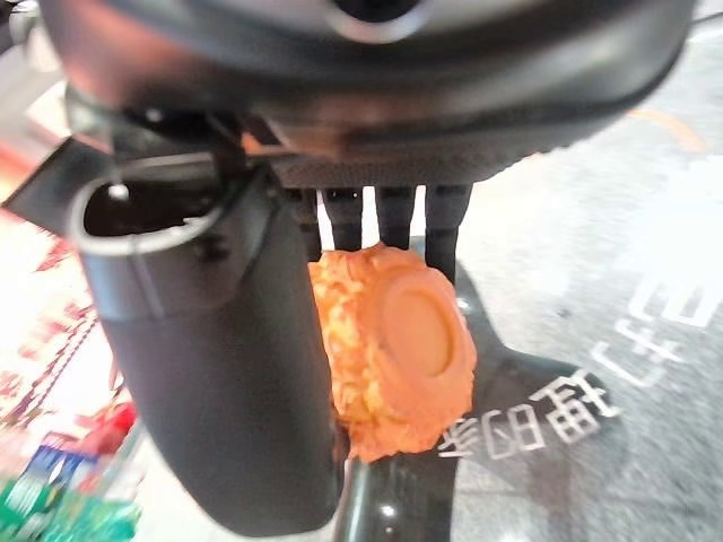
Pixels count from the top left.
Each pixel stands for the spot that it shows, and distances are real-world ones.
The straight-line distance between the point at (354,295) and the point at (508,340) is 119 mm.
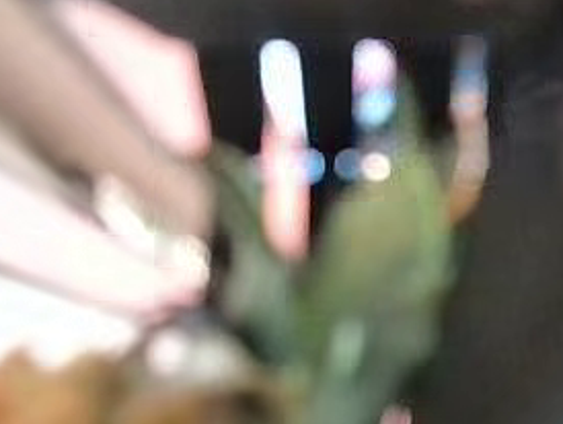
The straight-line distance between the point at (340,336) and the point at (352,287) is 13 mm.
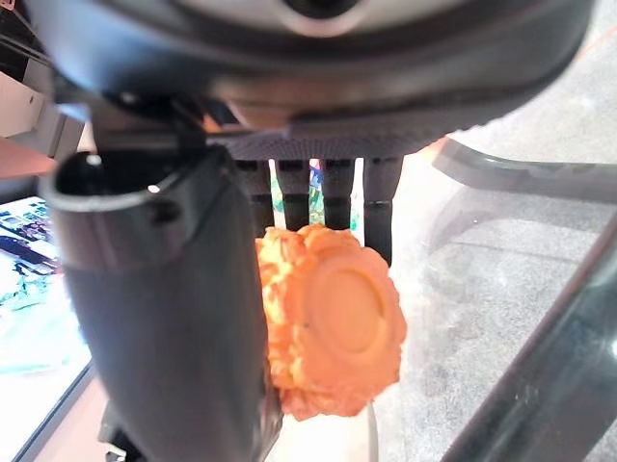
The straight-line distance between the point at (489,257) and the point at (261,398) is 645 mm.
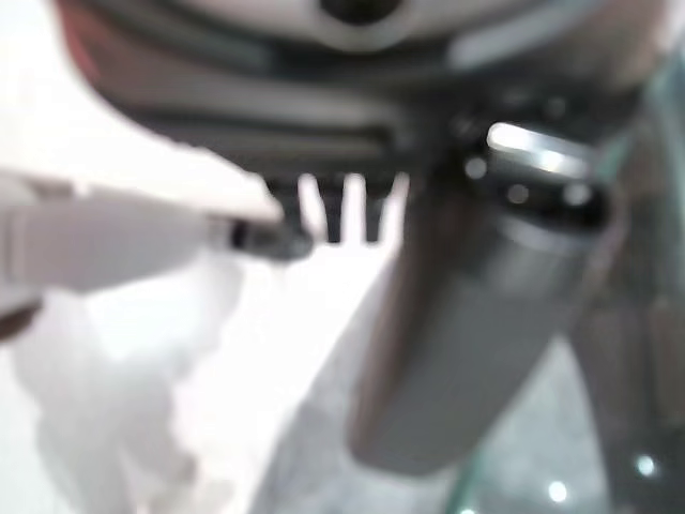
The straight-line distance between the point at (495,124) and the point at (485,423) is 72 mm.
